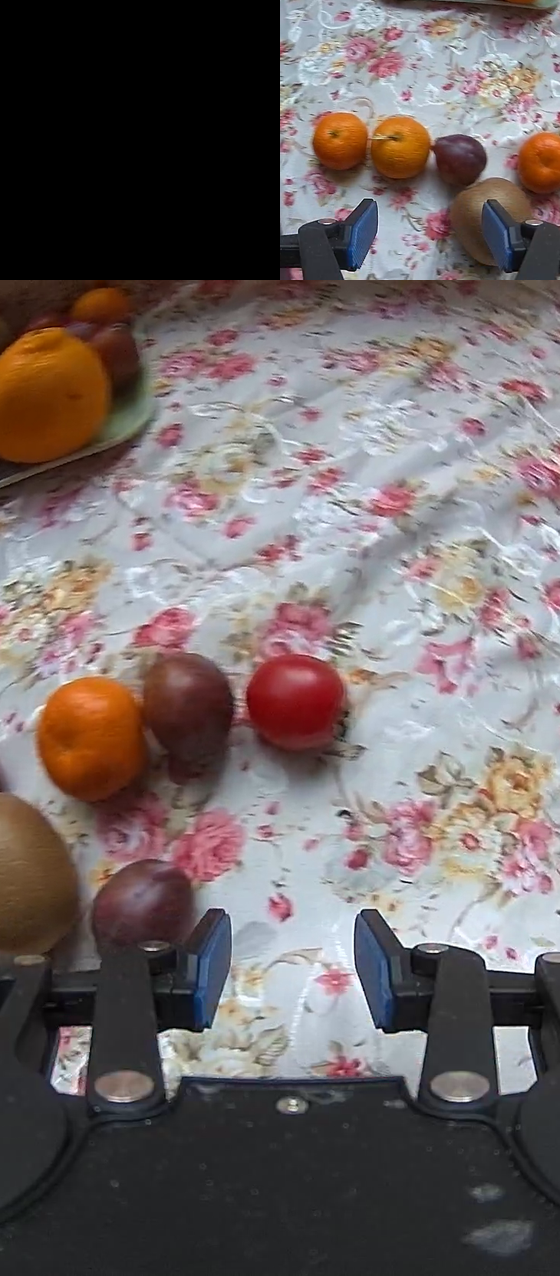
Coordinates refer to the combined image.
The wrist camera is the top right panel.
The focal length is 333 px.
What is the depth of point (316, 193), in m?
0.226
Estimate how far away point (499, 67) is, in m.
0.270
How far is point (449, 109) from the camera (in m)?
0.254
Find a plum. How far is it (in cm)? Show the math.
Pixel: (460, 158)
Edge pixels: (436, 167), (486, 155)
Size in the image = sqrt((486 - 436)^2 + (167 - 155)^2) = 51 px
Actual size: about 3.4 cm
Distance = focal length * actual size / size in the image = 333 * 3.4 / 51 = 22.2 cm
